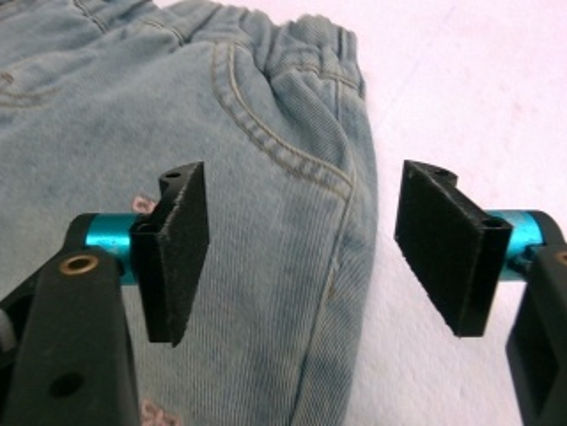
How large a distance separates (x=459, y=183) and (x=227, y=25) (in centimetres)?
14.4

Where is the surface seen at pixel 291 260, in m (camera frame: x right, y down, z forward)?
(0.003, 0.018, 0.145)

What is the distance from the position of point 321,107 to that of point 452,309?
11.1 cm

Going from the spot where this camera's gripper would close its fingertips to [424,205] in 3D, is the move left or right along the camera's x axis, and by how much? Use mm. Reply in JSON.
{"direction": "right", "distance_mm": 31}

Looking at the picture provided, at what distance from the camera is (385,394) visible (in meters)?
0.135

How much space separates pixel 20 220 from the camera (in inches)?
5.98

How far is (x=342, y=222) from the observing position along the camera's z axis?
0.493ft

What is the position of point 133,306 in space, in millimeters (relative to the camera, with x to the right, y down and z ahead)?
(-57, 36, 146)

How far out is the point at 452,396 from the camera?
0.134 m

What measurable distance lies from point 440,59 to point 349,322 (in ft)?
0.602

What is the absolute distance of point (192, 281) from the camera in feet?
0.298

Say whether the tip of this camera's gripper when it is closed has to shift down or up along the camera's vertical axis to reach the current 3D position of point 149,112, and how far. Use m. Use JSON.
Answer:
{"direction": "up", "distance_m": 0.050}

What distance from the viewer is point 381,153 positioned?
0.651 feet

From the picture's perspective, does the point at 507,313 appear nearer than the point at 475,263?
No

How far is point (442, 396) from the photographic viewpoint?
13.4 cm

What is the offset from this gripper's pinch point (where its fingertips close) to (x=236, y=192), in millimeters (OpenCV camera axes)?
(-24, -14, 39)

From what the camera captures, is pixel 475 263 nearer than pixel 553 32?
Yes

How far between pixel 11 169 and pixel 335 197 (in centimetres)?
13.5

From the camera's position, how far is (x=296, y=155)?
6.30 inches

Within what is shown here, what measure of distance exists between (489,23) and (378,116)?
0.124 m

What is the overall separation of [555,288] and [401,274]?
3.70 inches

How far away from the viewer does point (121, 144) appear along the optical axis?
16.0cm

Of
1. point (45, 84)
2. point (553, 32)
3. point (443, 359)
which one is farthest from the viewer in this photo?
point (553, 32)

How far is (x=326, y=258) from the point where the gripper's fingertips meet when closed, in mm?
35

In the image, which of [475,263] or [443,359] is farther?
[443,359]

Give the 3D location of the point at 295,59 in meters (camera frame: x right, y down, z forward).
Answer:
(0.006, -0.076, 0.190)

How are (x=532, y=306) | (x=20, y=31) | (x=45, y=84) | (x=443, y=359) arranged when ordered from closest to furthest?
(x=532, y=306) < (x=443, y=359) < (x=45, y=84) < (x=20, y=31)
